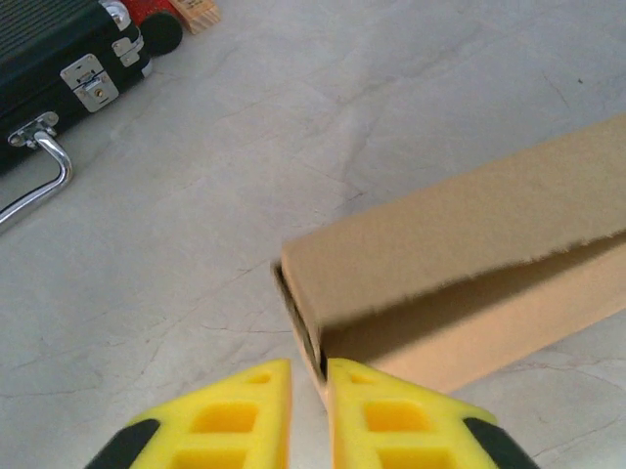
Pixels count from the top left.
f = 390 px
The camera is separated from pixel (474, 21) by 33.6 centimeters.
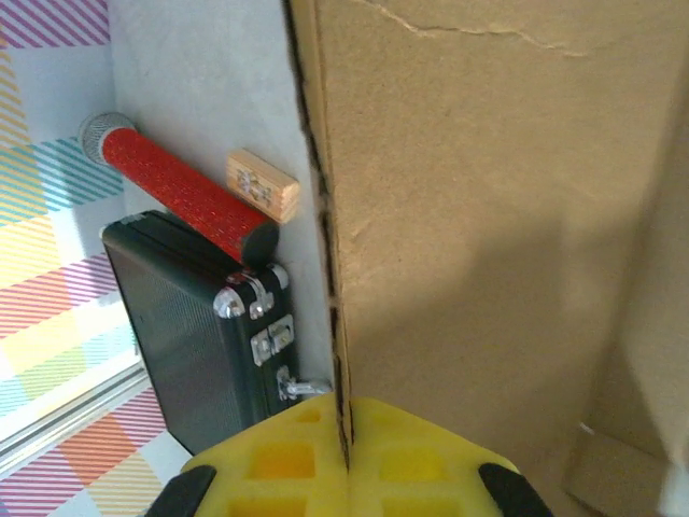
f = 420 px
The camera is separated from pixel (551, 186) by 14.6 centimeters.
